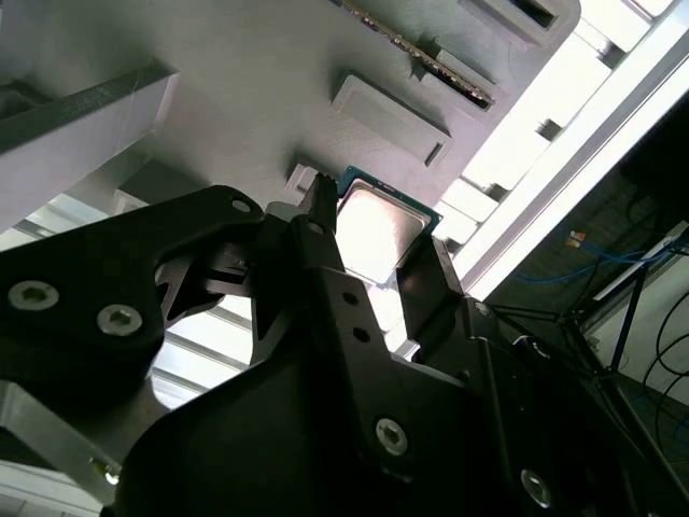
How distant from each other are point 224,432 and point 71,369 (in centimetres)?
2.5

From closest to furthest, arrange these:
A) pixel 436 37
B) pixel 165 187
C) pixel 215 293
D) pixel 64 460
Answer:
pixel 64 460 → pixel 215 293 → pixel 436 37 → pixel 165 187

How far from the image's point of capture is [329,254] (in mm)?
109

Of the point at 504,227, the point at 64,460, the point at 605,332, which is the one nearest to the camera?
the point at 64,460

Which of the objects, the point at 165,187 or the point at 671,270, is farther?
the point at 671,270

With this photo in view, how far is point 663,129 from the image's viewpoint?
1.04 m

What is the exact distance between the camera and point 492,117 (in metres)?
0.20

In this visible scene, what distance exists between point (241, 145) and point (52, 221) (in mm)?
131

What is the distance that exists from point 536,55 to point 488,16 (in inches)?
1.14

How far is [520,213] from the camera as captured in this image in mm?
240

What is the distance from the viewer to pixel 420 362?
12.5cm

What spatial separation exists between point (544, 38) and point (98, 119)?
0.17 metres

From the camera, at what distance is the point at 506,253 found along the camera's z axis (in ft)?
0.83

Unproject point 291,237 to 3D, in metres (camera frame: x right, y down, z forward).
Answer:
(-0.014, -0.005, 0.114)

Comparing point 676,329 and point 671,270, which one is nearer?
point 671,270

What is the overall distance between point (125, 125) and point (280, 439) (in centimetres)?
15.7

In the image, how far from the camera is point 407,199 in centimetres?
14.9

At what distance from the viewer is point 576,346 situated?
113.6cm

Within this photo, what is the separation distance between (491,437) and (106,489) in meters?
0.06

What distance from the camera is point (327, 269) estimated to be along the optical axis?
9.8cm

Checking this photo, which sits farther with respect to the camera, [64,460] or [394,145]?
[394,145]

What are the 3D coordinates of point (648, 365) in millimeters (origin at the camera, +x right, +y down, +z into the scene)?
(937, 339, 1293)

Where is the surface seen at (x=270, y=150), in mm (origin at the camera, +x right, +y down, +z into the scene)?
(-37, -53, 216)
